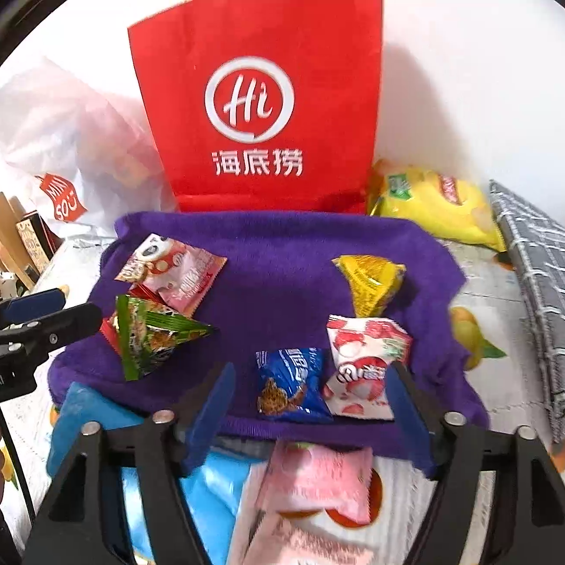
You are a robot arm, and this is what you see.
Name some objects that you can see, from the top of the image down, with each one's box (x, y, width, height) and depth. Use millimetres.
yellow chip bag: [369, 160, 137, 92], 273 mm
purple towel: [49, 212, 439, 246], 250 mm
pink snack packet: [116, 234, 111, 83], 225 mm
yellow snack packet: [332, 255, 74, 63], 188 mm
green snack packet: [114, 295, 101, 86], 166 mm
white red snack packet: [322, 315, 90, 105], 177 mm
blue snack packet: [256, 348, 77, 75], 179 mm
pink snack packet: [256, 441, 117, 83], 137 mm

